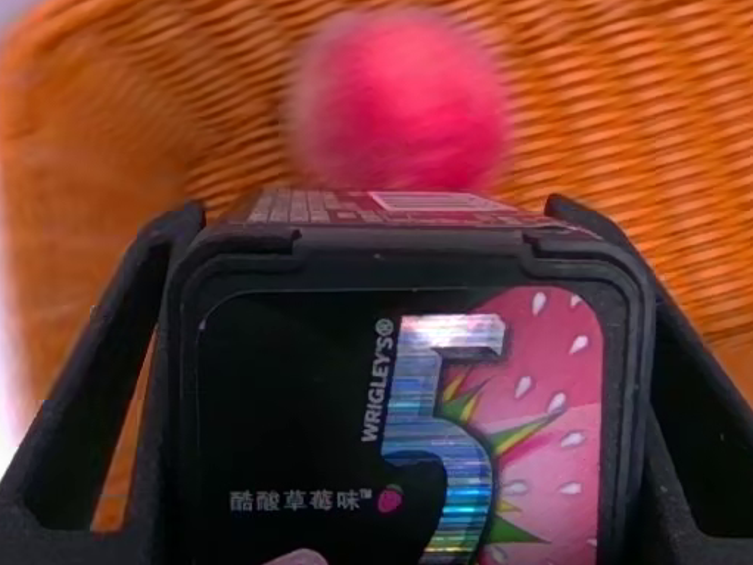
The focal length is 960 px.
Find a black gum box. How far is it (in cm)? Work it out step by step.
Location: (405, 331)
Endpoints: (172, 446), (641, 466)
Size in the image = sqrt((641 - 172)^2 + (466 - 446)^2) = 469 px
Real size ≈ 3.8 cm
Depth = focal length * real size / size in the image = 960 * 3.8 / 469 = 7.8 cm
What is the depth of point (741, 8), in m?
0.333
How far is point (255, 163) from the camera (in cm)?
37.6
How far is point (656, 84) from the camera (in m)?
0.335
